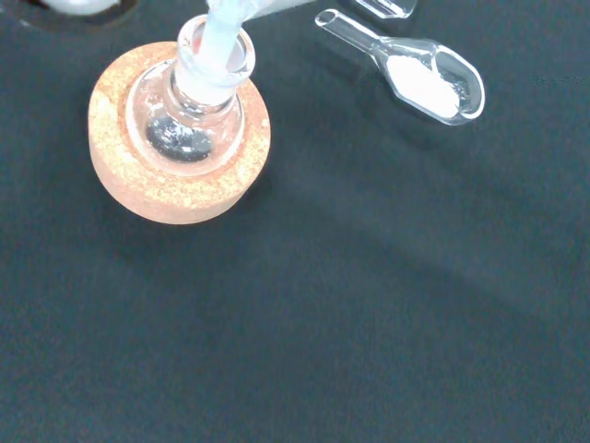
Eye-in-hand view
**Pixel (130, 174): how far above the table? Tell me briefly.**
Its height is 2.8 centimeters.

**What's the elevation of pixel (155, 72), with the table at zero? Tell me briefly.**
Its height is 4.1 centimeters.

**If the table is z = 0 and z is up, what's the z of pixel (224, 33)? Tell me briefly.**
Its height is 10.3 centimeters.

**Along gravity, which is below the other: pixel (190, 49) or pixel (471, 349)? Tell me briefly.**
Pixel (471, 349) is lower.

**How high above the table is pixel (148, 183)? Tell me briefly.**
It's 2.8 centimeters up.

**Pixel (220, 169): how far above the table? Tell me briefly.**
Its height is 2.9 centimeters.

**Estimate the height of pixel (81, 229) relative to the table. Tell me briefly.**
Its height is 0.0 centimeters.

